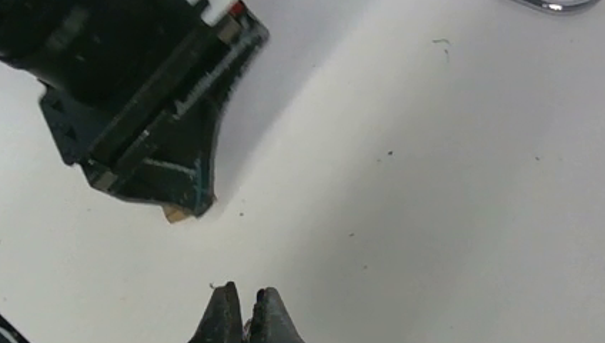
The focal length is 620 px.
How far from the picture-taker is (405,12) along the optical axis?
0.415 m

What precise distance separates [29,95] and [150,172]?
19.7 centimetres

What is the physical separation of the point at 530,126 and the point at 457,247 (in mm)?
86

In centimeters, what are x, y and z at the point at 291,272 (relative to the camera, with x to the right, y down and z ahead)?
(-0.7, 6.0, 36.2)

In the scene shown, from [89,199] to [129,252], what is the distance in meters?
0.048

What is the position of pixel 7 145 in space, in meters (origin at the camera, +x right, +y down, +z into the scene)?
(-0.206, -0.019, 0.419)

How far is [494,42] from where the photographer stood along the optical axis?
400mm

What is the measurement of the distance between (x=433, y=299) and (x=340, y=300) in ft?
0.170

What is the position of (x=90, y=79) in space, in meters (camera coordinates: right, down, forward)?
(-0.083, -0.036, 0.239)

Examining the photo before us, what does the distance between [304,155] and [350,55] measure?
0.074 meters

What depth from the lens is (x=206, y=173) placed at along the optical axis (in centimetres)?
31.5

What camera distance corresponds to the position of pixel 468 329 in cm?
34.0

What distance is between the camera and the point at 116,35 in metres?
0.231

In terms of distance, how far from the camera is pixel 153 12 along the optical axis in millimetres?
241

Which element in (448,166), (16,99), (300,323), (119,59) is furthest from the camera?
(16,99)

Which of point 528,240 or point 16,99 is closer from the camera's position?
point 528,240

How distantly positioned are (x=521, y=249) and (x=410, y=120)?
100 mm

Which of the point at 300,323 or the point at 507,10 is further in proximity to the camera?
the point at 507,10

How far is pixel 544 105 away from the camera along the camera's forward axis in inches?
15.02

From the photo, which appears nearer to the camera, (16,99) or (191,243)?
(191,243)

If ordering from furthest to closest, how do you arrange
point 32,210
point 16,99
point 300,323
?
point 16,99 > point 32,210 > point 300,323

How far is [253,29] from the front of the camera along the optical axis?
0.259 m

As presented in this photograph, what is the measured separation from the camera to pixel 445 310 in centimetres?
34.4
